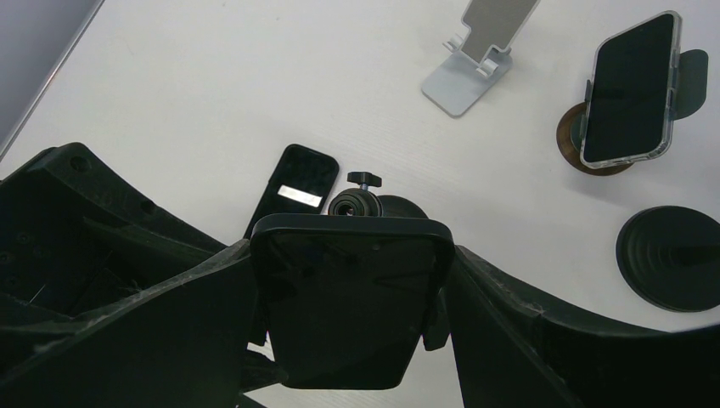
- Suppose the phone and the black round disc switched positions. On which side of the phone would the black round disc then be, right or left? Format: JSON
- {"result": "left"}
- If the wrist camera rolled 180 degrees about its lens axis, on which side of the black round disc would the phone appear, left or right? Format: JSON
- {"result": "right"}
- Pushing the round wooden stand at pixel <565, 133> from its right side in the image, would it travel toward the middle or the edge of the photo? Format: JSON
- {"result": "the middle"}
